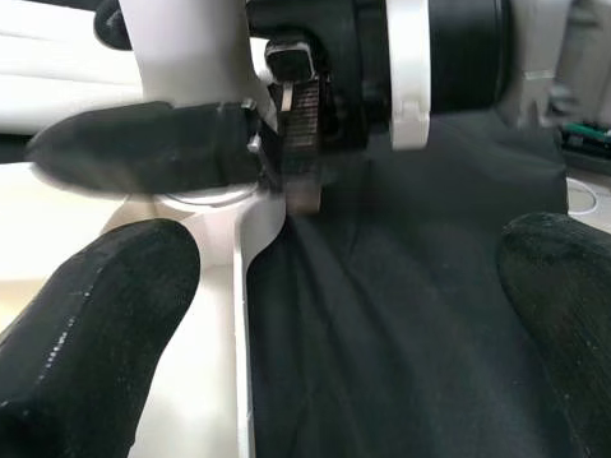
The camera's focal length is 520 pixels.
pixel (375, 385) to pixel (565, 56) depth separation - 0.06 meters
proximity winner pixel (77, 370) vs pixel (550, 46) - pixel (77, 370)
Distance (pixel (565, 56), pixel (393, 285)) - 0.11 meters
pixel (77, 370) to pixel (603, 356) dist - 0.07 meters
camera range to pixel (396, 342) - 0.19 meters
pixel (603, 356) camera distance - 0.07 meters
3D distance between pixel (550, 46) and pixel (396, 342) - 0.11 meters
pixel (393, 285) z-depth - 0.21 meters
